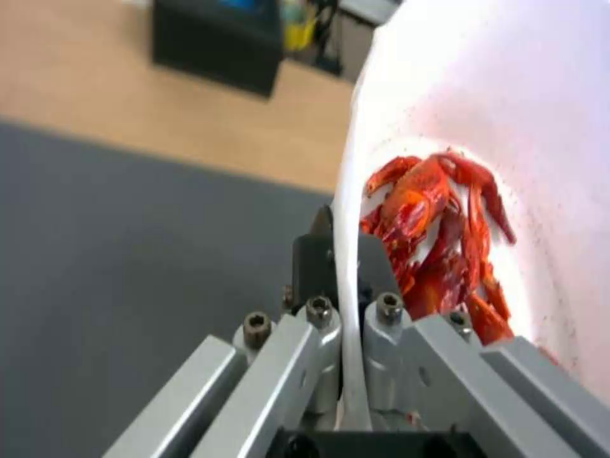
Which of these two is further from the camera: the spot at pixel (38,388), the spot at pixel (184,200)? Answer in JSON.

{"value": "spot at pixel (184,200)"}

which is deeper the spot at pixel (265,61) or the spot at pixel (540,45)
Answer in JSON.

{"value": "spot at pixel (265,61)"}

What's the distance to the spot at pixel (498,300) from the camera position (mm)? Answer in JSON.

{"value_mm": 192}

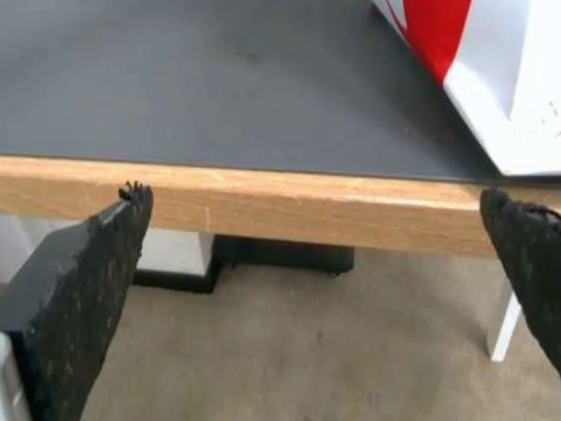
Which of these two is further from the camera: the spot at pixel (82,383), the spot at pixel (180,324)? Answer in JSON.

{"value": "spot at pixel (180,324)"}

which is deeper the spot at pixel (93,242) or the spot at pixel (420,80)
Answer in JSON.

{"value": "spot at pixel (420,80)"}

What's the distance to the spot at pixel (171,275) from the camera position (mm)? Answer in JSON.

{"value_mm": 1233}

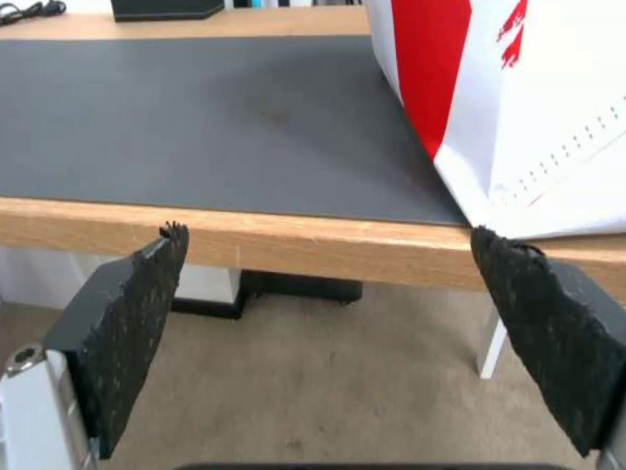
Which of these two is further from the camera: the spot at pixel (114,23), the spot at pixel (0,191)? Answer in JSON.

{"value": "spot at pixel (114,23)"}

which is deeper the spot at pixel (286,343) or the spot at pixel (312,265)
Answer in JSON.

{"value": "spot at pixel (286,343)"}

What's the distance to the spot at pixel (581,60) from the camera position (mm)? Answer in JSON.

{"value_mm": 147}

